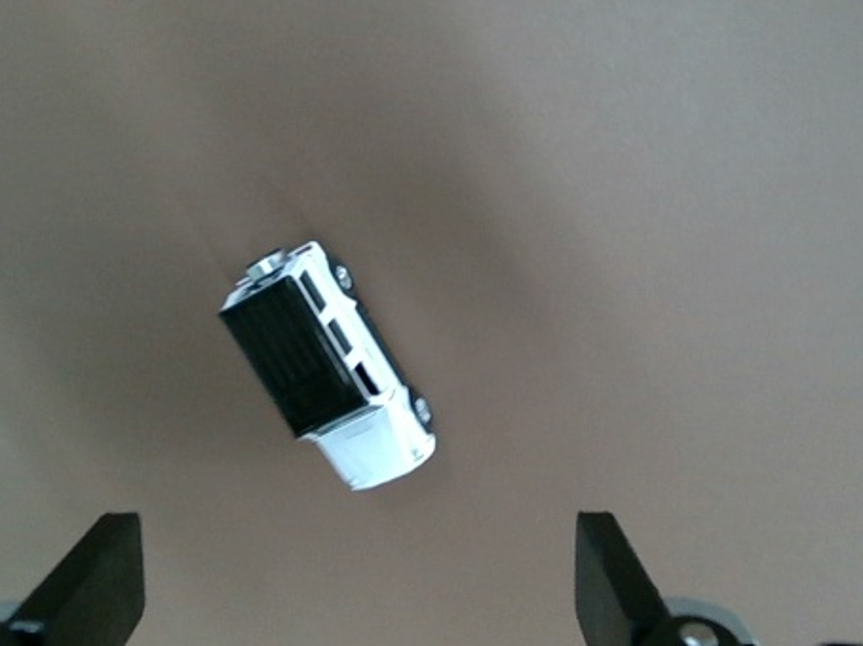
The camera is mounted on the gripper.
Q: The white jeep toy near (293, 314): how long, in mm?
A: 125 mm.
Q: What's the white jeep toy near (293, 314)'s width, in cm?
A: I'd say 5.9 cm.
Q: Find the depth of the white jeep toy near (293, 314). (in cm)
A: Close to 33.4 cm.
